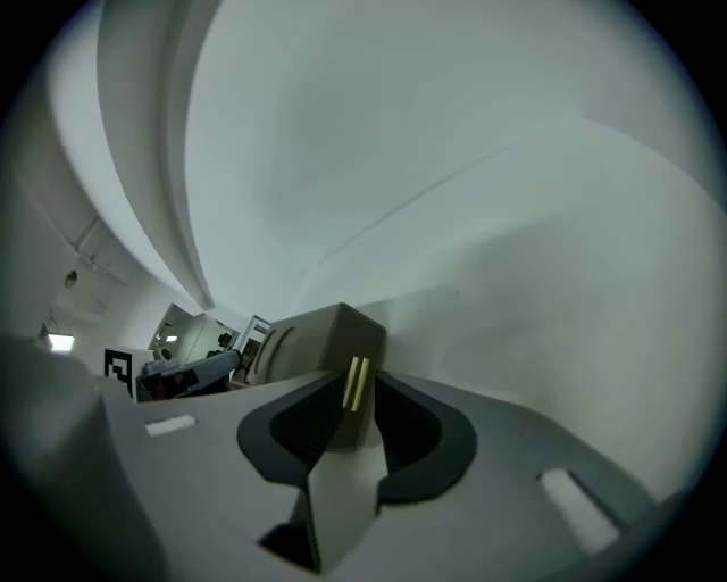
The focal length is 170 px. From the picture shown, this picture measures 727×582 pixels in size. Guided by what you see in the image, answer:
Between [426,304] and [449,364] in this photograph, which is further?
[426,304]

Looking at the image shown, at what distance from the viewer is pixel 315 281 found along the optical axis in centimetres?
49.0

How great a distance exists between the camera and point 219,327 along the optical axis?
3770mm

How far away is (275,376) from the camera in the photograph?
0.166 meters

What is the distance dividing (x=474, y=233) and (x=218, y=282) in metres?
1.592

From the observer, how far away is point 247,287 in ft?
3.312

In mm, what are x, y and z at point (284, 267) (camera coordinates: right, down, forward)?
(-309, -81, 667)

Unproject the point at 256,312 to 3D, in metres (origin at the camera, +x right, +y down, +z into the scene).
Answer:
(-1.006, 0.237, 1.509)

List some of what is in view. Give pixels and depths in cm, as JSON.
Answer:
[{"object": "brown box", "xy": [323, 333], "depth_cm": 14.0}]

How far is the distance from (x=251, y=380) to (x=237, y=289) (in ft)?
3.749

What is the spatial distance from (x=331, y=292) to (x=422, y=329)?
23.9 cm

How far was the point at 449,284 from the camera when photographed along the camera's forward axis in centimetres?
15.5

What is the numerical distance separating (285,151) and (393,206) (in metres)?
0.253

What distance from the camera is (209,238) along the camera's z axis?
0.641 metres

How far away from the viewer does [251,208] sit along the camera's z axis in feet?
1.431

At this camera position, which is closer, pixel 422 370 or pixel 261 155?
pixel 422 370

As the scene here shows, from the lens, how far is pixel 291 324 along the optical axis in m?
0.209

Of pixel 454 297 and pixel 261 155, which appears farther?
pixel 261 155
